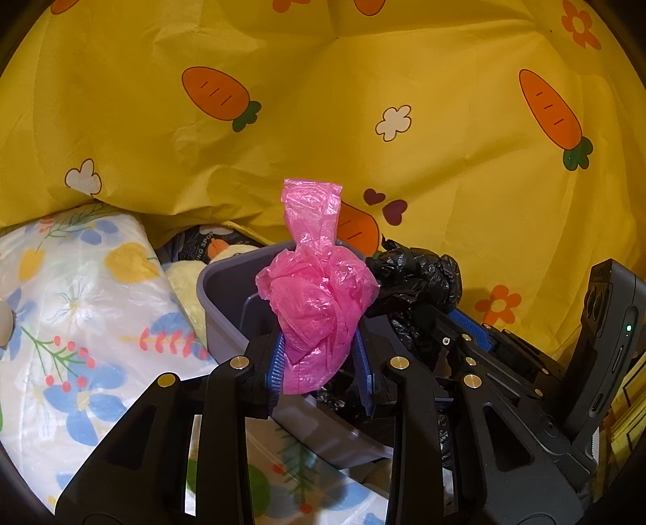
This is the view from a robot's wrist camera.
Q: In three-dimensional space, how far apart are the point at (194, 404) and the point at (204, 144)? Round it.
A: 0.43 m
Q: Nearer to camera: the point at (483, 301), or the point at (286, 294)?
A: the point at (286, 294)
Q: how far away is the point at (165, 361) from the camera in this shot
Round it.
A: 0.18 m
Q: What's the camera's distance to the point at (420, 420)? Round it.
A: 0.05 m
